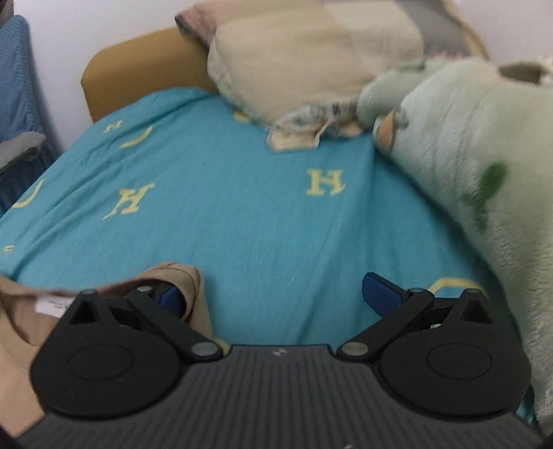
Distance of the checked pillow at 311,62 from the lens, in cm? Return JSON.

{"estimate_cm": 30.3}

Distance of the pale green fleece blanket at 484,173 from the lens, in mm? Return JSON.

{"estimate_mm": 119}

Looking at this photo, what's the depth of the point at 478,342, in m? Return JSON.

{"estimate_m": 0.048}

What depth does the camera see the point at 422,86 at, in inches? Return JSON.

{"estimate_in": 7.3}

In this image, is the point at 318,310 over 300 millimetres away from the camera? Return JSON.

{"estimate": false}

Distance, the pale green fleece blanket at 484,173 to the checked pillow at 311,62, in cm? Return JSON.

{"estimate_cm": 27.0}

